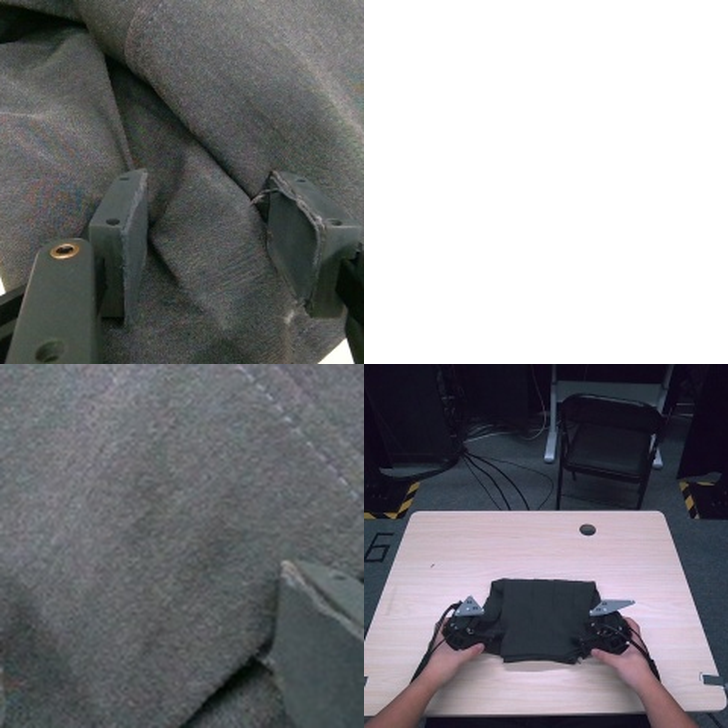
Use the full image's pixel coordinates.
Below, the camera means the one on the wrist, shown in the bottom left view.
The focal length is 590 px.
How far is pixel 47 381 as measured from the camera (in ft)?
0.505

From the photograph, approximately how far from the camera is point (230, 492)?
0.437 ft

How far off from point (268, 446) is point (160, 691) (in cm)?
5.8

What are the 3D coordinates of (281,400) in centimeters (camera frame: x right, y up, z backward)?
(2.2, 3.3, -13.8)

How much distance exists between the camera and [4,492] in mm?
146

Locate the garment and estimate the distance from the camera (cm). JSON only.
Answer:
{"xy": [49, 443], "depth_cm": 14.8}

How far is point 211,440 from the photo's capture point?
5.40 inches

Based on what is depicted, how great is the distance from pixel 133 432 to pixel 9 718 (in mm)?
72

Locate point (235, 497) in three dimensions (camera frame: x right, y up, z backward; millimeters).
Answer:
(11, 11, -133)

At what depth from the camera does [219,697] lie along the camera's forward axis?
120mm

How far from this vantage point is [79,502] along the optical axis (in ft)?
0.464

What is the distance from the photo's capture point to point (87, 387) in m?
0.151

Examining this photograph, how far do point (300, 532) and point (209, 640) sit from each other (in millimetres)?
30

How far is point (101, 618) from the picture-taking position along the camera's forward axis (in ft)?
0.424

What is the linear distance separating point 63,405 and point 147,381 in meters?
0.023
